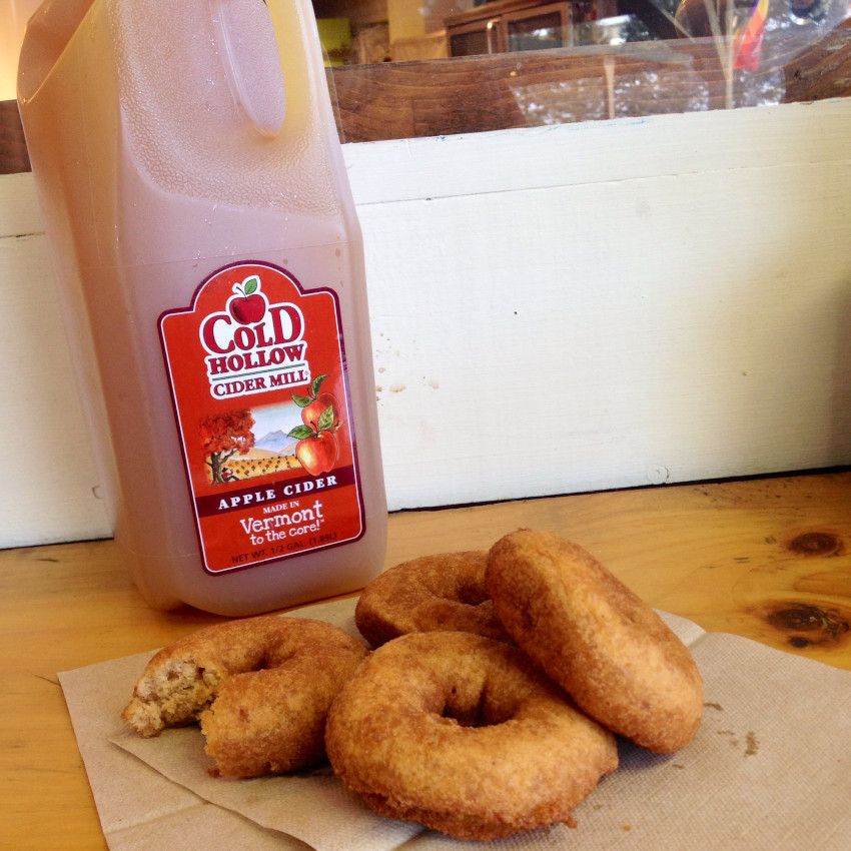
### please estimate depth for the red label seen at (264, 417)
I'd estimate 45.8 centimeters.

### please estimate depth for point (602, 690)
I'd estimate 36.5 centimeters.

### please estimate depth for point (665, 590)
I'd estimate 47.6 centimeters.

